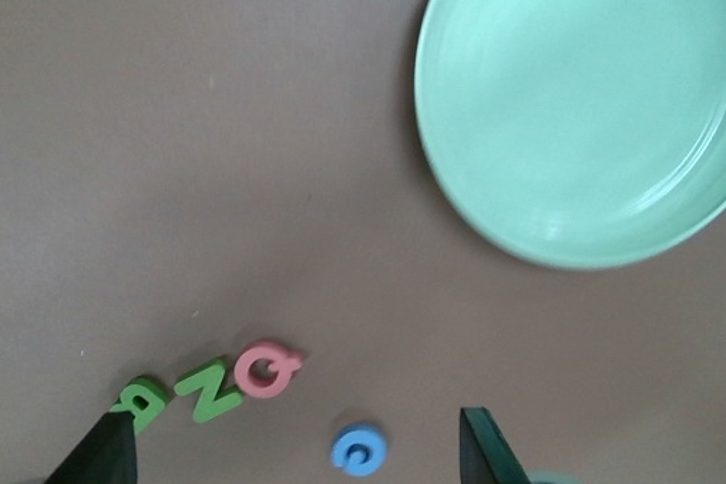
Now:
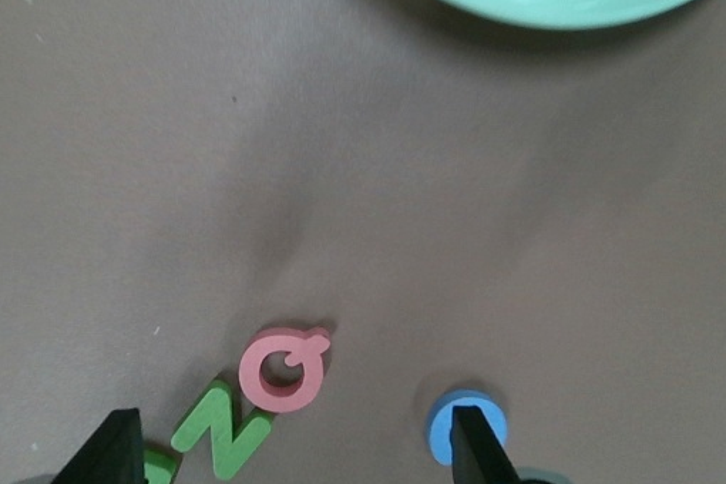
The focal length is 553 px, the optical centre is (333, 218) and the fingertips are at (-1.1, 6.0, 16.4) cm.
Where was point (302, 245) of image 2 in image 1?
[309, 299]
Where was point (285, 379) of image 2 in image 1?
[262, 375]
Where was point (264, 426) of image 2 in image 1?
[237, 399]
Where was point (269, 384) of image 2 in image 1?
[251, 375]
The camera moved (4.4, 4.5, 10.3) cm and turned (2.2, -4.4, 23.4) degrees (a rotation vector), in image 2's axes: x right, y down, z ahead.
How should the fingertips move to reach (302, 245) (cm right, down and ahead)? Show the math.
In image 1: (309, 299)
Lens distortion: small
Without the rotation = (309, 299) rotated by (-2.2, 4.4, -23.4) degrees = (389, 315)
Shift in x = 389 - 302 = 87 px
Pixels from centre = 389 - 333 = 56 px
Depth = (focal length * move right - pixels from centre * move ahead) / shift = (553 * 4.4 - 56 * 10.3) / 87 = (2433.2 - 576.8) / 87 = 1856.4 / 87 = 21.3 cm
Right of the camera = (x - centre x) * depth / focal length = (302 - 333) * 21.3 / 553 = -1.2 cm
Down from the camera = (y - centre y) * depth / focal length = (245 - 218) * 21.3 / 553 = 1.0 cm
From the fingertips = (right, down, depth) - fingertips = (-1.2, 1.0, 21.3) - (-1.1, 6.0, 16.4) = (-0.1, -5.0, 4.9) cm
Between the fingers? no
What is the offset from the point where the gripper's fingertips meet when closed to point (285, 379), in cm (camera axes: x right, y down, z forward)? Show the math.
In image 1: (262, 375)
Lens distortion: small
Without the rotation = (262, 375) rotated by (-2.2, 4.4, -23.4) degrees = (376, 404)
Shift in x = 376 - 285 = 91 px
Pixels from centre = 376 - 333 = 43 px
Depth = (focal length * move right - pixels from centre * move ahead) / shift = (553 * 4.4 - 43 * 10.3) / 91 = (2433.2 - 442.9) / 91 = 1990.3 / 91 = 21.9 cm
Right of the camera = (x - centre x) * depth / focal length = (285 - 333) * 21.9 / 553 = -1.9 cm
Down from the camera = (y - centre y) * depth / focal length = (379 - 218) * 21.9 / 553 = 6.4 cm
From the fingertips = (right, down, depth) - fingertips = (-1.9, 6.4, 21.9) - (-1.1, 6.0, 16.4) = (-0.8, 0.4, 5.5) cm
Between the fingers? no
